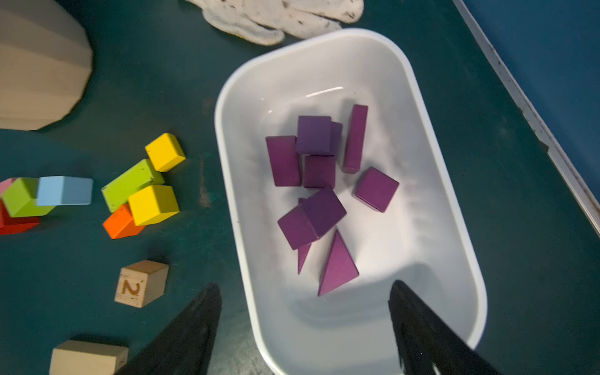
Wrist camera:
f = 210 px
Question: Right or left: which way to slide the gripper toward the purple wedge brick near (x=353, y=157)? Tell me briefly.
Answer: Right.

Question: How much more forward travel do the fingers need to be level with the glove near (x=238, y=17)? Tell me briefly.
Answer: 23.4 cm forward.

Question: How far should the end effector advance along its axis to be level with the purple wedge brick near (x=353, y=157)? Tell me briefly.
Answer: 11.8 cm or so.

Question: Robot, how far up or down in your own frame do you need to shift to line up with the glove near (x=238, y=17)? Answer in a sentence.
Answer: Moving 13.3 cm up aligns it.

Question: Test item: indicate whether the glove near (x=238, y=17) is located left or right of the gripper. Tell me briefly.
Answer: Should be left.

